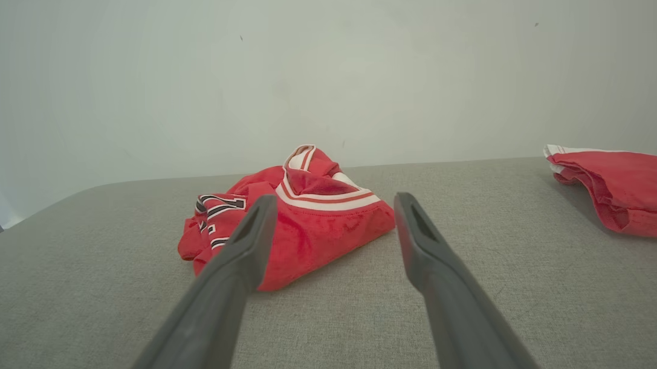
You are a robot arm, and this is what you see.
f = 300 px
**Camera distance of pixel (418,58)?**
Approx. 576 millimeters

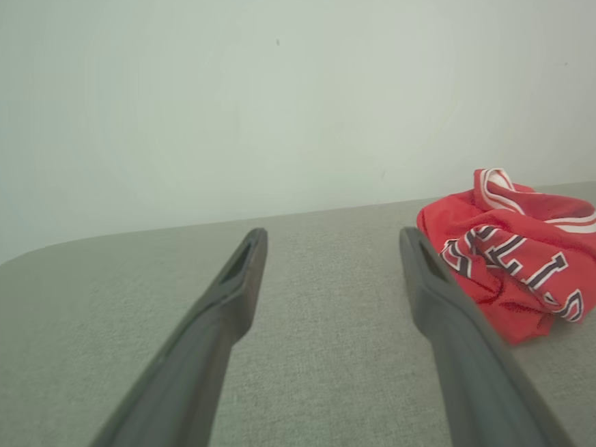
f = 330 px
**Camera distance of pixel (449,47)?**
Approx. 579 millimeters

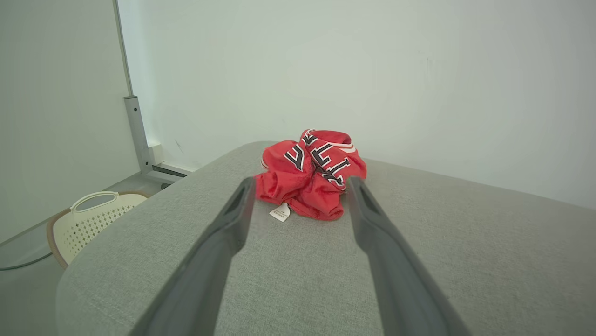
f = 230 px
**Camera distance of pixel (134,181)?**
Approx. 940 millimeters

